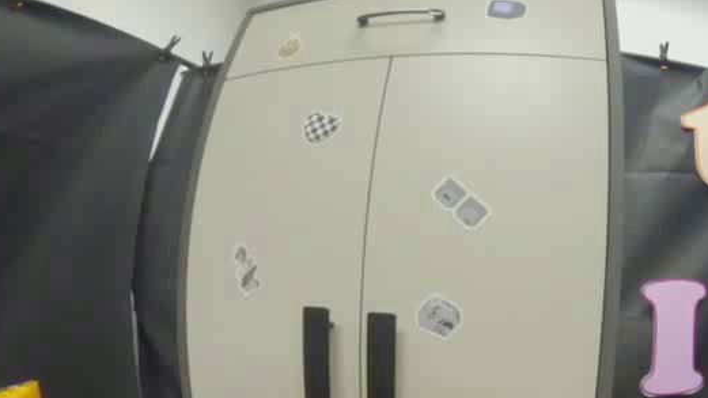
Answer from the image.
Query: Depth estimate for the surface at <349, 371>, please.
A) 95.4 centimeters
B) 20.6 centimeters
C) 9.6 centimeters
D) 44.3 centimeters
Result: D
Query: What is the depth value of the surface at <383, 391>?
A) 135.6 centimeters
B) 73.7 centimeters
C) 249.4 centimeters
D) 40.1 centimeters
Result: D
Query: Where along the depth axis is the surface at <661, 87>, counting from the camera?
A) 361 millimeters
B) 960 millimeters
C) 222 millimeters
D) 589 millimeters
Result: B
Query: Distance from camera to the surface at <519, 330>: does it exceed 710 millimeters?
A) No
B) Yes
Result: A
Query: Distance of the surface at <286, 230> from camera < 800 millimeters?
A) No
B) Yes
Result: B
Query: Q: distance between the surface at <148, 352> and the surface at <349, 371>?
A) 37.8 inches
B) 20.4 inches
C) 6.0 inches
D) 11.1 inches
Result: A
